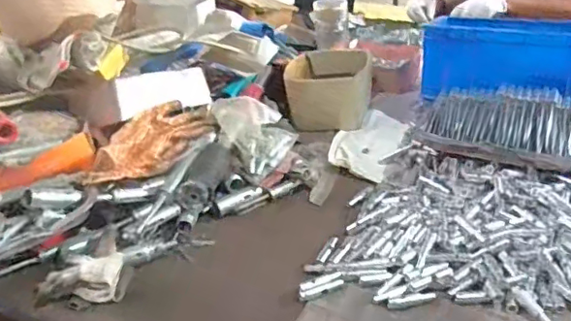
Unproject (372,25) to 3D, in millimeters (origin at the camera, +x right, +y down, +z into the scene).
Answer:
(246, -378, 1508)

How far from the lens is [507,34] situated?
2.752 feet

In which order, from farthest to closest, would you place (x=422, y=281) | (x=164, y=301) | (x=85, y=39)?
1. (x=85, y=39)
2. (x=164, y=301)
3. (x=422, y=281)

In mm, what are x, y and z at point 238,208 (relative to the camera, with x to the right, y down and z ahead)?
(-61, 65, 768)

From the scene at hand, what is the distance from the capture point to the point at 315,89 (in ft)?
3.118

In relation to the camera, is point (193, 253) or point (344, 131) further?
point (344, 131)

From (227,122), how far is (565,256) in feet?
1.619

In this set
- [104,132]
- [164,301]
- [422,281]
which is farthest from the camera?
[104,132]

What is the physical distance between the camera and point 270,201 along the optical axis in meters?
0.783

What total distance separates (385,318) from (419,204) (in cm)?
18.0

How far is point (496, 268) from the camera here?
0.590 metres

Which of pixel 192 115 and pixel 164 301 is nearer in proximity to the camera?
pixel 164 301

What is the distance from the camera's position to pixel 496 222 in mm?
638

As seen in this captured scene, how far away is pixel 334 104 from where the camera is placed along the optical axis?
956 millimetres

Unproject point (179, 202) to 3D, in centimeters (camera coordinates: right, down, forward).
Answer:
(-13.4, 5.3, 73.7)

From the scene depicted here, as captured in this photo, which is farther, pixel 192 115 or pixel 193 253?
pixel 192 115

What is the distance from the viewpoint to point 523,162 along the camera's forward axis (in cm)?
69.3

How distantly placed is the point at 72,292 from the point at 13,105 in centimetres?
32.5

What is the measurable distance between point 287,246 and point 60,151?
1.025 feet

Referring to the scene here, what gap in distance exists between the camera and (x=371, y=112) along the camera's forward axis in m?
1.009

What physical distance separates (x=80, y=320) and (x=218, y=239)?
18.5 centimetres

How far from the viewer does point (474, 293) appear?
1.889 ft

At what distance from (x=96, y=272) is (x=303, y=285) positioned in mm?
225
